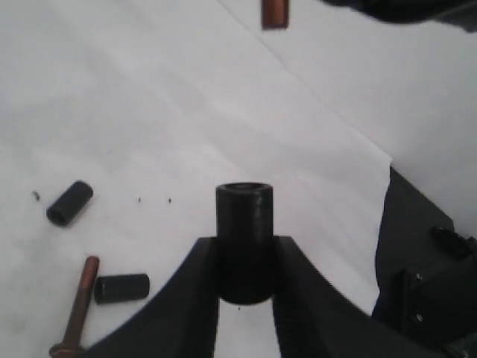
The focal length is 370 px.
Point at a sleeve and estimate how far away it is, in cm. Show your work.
Location: (245, 239)
Endpoints: (217, 244), (274, 242)
Size in pixels = sqrt((274 - 217)**2 + (244 - 242)**2) = 57 px
Real size ~ 1.7 cm
Depth = focal length * real size / size in pixels = 370 * 1.7 / 57 = 11.0 cm
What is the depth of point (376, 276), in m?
0.44
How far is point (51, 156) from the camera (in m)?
0.30
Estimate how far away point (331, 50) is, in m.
0.67
